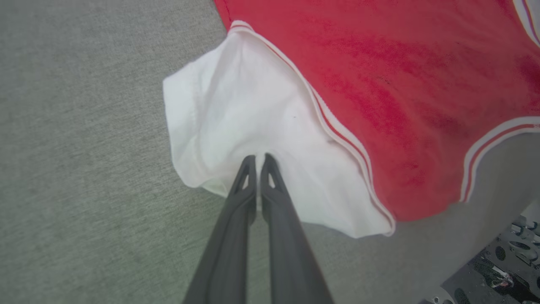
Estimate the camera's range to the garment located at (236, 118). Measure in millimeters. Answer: roughly 130 mm
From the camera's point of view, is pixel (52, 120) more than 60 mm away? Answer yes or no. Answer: yes
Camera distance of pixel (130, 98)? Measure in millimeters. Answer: roughly 129 mm
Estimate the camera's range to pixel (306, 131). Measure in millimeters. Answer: roughly 137 mm
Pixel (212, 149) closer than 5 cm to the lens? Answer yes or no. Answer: no
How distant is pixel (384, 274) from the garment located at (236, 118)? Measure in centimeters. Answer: roughly 14.0 cm
